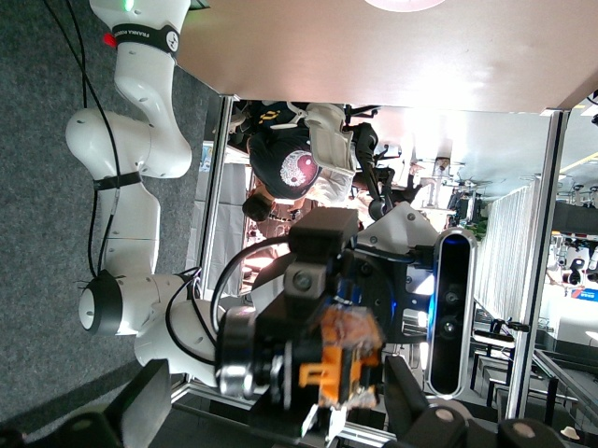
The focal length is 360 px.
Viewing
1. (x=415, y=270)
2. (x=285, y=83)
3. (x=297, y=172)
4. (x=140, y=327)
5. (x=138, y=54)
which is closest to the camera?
(x=415, y=270)

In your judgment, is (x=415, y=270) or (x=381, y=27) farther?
(x=381, y=27)

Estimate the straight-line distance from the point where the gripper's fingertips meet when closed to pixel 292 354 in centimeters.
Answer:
0.9

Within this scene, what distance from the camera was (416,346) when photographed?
0.766 feet

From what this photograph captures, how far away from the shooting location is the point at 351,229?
227mm

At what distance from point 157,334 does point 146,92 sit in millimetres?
485

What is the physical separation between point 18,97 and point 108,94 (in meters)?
0.251

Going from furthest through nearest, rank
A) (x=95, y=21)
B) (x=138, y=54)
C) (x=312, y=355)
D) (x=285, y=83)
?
(x=285, y=83)
(x=95, y=21)
(x=138, y=54)
(x=312, y=355)

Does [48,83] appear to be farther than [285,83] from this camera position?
No

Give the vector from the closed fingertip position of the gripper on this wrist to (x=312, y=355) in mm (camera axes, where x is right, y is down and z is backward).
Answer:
(15, -3, -4)

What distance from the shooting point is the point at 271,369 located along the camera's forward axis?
0.566ft

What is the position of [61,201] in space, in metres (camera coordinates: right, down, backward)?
(-0.589, -0.066, -0.878)

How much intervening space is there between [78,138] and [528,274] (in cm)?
129.4

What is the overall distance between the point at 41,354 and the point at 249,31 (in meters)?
0.955

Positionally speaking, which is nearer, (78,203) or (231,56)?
(78,203)

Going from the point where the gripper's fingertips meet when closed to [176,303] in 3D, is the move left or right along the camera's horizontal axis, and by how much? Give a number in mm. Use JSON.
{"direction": "left", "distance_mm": 184}

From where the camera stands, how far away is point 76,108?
885mm

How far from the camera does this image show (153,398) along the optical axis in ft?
0.437

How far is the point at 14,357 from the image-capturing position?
81.3 centimetres

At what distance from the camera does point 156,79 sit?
2.421 feet

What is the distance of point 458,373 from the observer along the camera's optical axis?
213 millimetres

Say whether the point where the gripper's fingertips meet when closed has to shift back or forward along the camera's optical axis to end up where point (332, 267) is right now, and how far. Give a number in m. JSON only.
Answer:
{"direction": "forward", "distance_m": 0.042}

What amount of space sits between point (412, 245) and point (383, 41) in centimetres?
79.3

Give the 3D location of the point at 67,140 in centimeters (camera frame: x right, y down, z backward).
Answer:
(-38.9, -14.5, -59.5)

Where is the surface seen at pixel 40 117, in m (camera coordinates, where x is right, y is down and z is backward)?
(-0.585, -0.248, -0.802)

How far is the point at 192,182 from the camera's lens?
154.3cm

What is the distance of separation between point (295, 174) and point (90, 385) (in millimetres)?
1788
